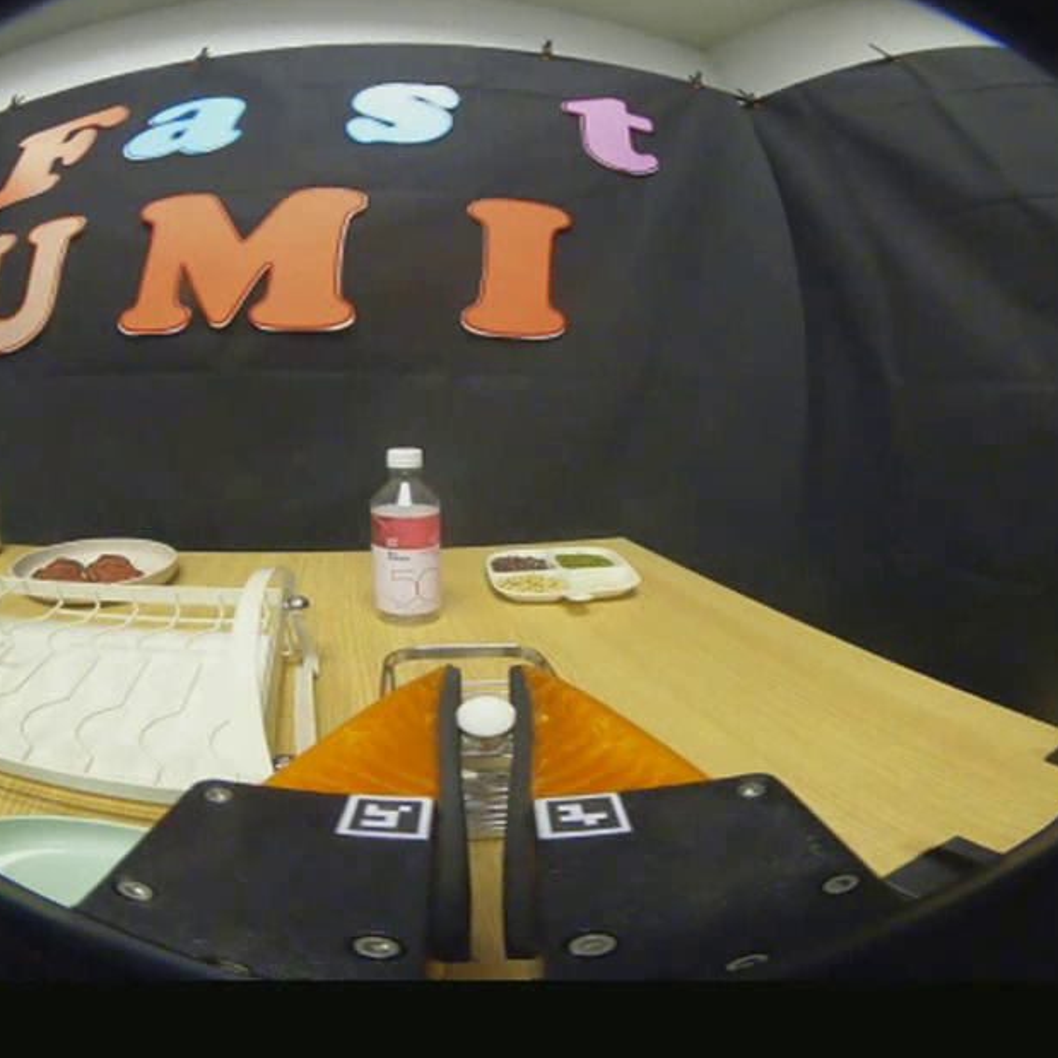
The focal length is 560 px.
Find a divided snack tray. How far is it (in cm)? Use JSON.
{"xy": [563, 573], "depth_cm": 60.0}
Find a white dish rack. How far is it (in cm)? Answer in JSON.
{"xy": [43, 681], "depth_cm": 29.1}
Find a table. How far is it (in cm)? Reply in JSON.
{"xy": [814, 715], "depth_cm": 28.5}
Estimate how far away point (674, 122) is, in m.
0.75
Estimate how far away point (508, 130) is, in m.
0.72
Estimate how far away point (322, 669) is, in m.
0.39
